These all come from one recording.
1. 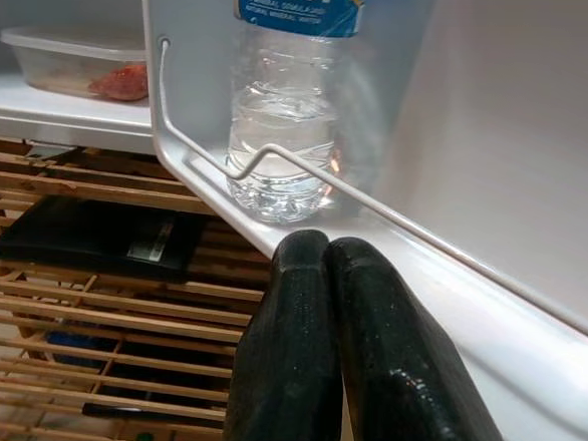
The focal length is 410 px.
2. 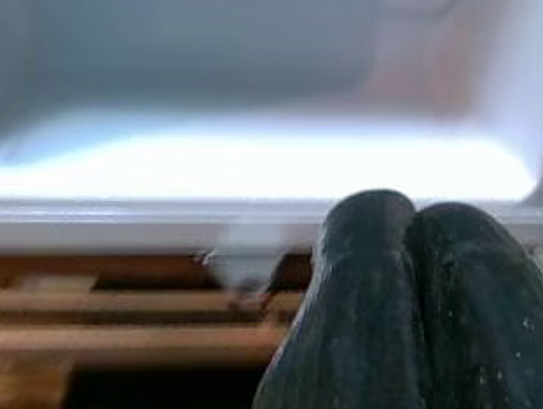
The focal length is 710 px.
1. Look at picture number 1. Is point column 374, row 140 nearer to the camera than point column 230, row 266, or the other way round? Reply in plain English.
Between point column 230, row 266 and point column 374, row 140, the one closer to the camera is point column 374, row 140.
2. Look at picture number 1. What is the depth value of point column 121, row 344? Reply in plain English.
Looking through the camera, point column 121, row 344 is about 29 inches away.
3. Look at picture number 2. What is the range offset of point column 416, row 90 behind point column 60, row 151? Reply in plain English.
The front-to-back separation from point column 60, row 151 back to point column 416, row 90 is 5 inches.
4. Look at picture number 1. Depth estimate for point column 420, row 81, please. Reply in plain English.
Point column 420, row 81 is at a depth of 7 inches.
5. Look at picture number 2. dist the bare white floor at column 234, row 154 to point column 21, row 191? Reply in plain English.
Point column 21, row 191 lies at a distance from the bare white floor at column 234, row 154 of about 5 inches.
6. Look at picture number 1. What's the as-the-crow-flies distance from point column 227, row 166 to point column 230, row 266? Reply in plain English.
Going straight from point column 227, row 166 to point column 230, row 266 covers 15 inches.
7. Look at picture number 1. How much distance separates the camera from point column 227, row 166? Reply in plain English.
From the lens, point column 227, row 166 is about 9 inches away.
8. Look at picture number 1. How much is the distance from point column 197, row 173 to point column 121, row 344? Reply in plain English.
Point column 197, row 173 and point column 121, row 344 sit about 24 inches from each other.
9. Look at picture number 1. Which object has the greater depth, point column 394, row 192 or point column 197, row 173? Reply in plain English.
Given point column 394, row 192 and point column 197, row 173, the farther one from the lens is point column 197, row 173.
